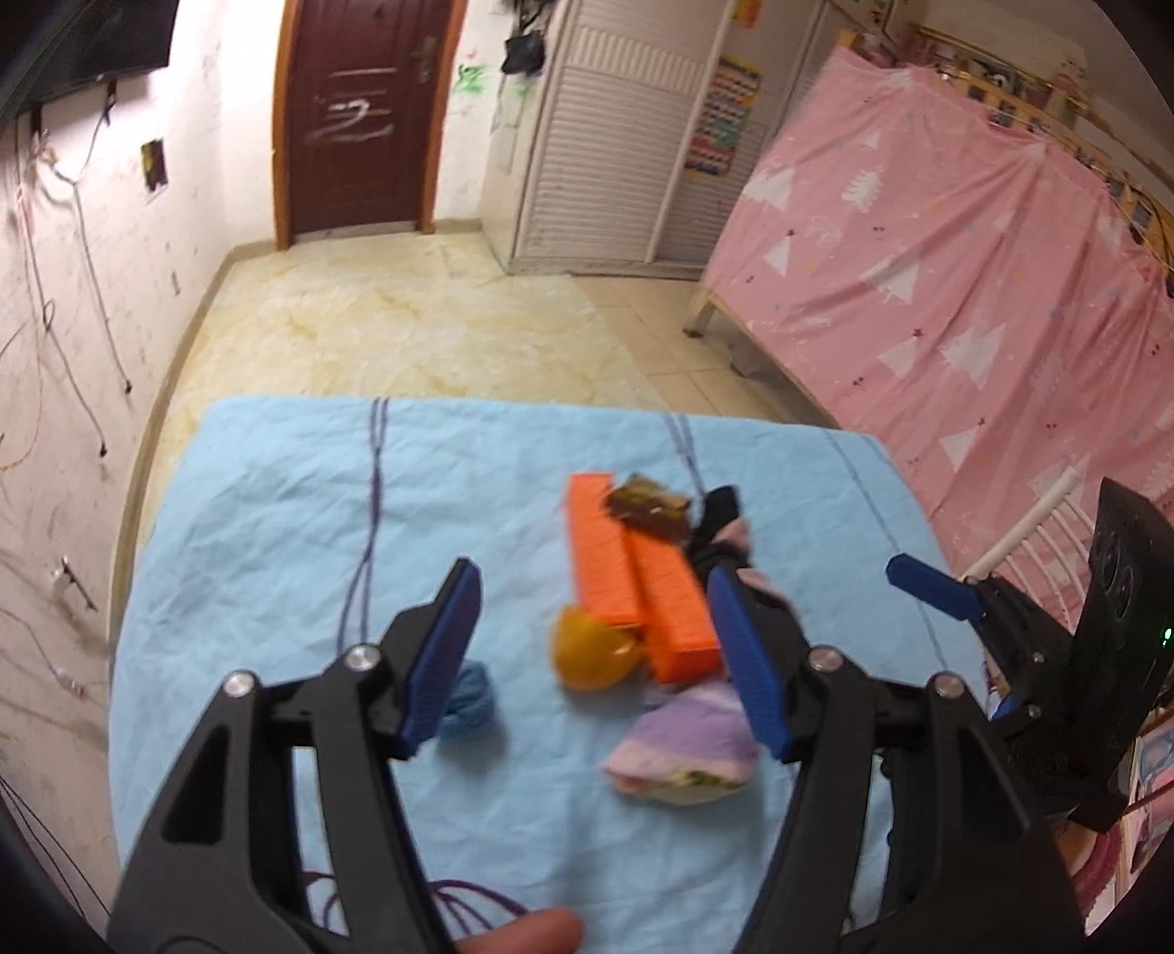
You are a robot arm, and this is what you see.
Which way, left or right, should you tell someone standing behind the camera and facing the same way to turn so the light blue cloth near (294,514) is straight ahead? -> left
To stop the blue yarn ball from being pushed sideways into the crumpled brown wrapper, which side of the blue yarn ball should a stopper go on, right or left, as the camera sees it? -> right
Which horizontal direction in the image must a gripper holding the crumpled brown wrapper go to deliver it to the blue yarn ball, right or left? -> left
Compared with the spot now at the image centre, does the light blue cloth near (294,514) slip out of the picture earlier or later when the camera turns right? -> earlier
